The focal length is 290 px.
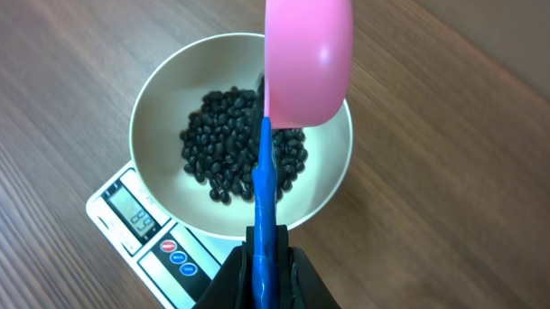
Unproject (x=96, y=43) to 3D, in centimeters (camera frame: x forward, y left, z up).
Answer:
(35.0, 21.9, 13.5)

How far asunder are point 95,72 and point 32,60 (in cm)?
7.7

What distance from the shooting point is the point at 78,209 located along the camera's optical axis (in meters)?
0.293

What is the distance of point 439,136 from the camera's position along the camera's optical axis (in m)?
0.342

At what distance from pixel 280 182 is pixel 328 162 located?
0.049 m

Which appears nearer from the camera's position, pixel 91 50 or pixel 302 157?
pixel 302 157

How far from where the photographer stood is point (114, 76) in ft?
1.111

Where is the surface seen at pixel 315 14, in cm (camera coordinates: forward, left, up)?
(11.5, -1.6, 5.5)

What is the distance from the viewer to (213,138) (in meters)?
0.270

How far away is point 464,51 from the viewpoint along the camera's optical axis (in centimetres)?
38.0

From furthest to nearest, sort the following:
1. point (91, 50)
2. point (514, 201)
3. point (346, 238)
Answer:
point (91, 50) > point (514, 201) > point (346, 238)

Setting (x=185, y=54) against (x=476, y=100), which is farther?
(x=476, y=100)

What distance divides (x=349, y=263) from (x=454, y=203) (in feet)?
0.442

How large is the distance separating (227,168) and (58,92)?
0.755 ft

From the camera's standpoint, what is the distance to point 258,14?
379mm

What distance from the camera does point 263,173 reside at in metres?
0.094

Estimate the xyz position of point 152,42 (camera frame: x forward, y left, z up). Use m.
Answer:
(0.356, 0.152, 0.139)

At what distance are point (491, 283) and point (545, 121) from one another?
0.687 feet

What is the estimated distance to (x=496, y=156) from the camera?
340mm

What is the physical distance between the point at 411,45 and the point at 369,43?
0.179 feet

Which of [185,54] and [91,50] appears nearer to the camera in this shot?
[185,54]

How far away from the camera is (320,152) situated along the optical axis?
0.880ft

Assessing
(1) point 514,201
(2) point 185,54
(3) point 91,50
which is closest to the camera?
(2) point 185,54
